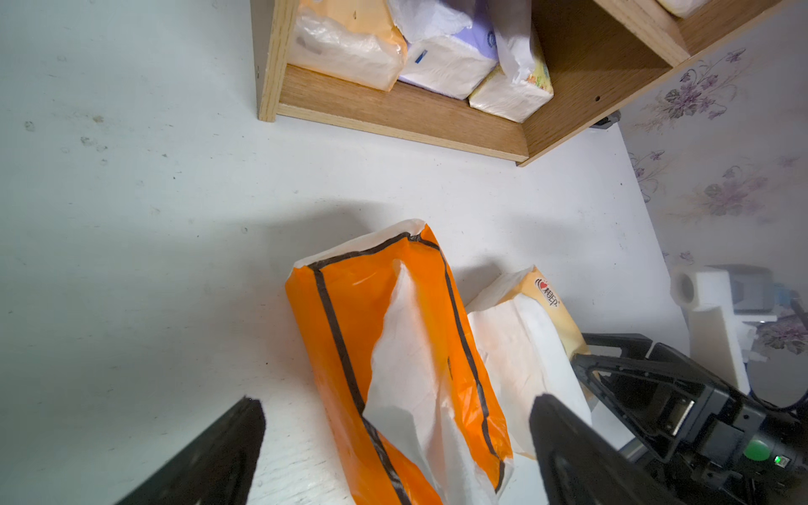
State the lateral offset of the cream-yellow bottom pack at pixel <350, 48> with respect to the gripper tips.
For the fingers to line up with the cream-yellow bottom pack at pixel <350, 48>, the hand should shift 3.6 centimetres left.
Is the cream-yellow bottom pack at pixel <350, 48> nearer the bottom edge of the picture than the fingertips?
No.
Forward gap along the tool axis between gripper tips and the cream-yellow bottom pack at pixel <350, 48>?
In the pointing direction, the distance still to close between the jaws and the cream-yellow bottom pack at pixel <350, 48> is 18.8 centimetres.
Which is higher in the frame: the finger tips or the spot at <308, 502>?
In the frame, the finger tips appear higher than the spot at <308, 502>.
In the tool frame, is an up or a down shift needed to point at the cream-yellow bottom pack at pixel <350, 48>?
In the tool frame, the vertical direction toward the cream-yellow bottom pack at pixel <350, 48> is up.
